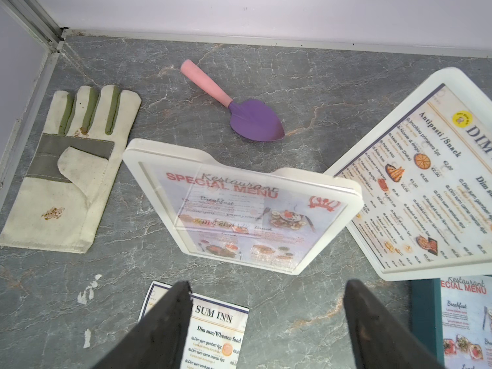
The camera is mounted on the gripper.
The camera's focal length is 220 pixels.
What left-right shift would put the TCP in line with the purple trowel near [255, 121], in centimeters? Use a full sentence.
To line the gripper up with the purple trowel near [255, 121], it needs to move 1.4 cm to the left.
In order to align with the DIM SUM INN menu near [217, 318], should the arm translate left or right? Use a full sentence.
In the photo, the DIM SUM INN menu near [217, 318] is found to the left of the gripper.
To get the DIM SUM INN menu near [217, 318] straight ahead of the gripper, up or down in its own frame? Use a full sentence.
In the gripper's frame, the vertical direction toward the DIM SUM INN menu near [217, 318] is down.
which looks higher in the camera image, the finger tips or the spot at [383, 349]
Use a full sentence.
In the camera image, the finger tips appear higher than the spot at [383, 349].
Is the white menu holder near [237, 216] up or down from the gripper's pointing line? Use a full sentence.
For pointing at the white menu holder near [237, 216], the required vertical shift in the end effector's frame is down.
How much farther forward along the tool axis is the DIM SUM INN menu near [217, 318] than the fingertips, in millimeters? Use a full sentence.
The forward offset of the DIM SUM INN menu near [217, 318] from the gripper's fingertips along the gripper's axis is 120 mm.
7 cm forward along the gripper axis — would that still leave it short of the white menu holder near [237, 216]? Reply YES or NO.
YES
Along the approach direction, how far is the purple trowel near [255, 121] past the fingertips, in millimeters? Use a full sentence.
The forward distance from the fingertips along the approach axis to the purple trowel near [255, 121] is 321 mm.
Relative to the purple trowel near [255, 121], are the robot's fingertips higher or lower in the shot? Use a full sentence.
The robot's fingertips are lower in the shot.
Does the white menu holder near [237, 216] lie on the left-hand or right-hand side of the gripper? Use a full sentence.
With respect to the fingers, the white menu holder near [237, 216] is located on the left.
